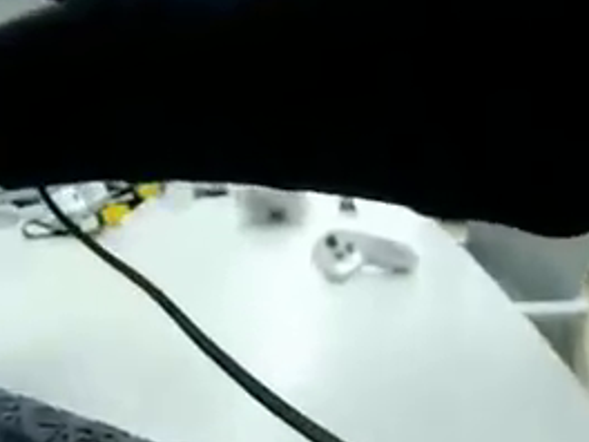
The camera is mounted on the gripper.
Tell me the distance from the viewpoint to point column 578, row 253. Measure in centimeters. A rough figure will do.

Roughly 70 cm from the viewpoint.

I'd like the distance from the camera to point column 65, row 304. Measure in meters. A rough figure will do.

That's 0.45 m.

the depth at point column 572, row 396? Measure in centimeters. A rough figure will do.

27 cm or so.

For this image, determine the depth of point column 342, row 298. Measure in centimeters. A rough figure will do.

48 cm, roughly.

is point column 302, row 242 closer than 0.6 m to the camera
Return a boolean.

false

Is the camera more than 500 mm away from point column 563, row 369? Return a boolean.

false

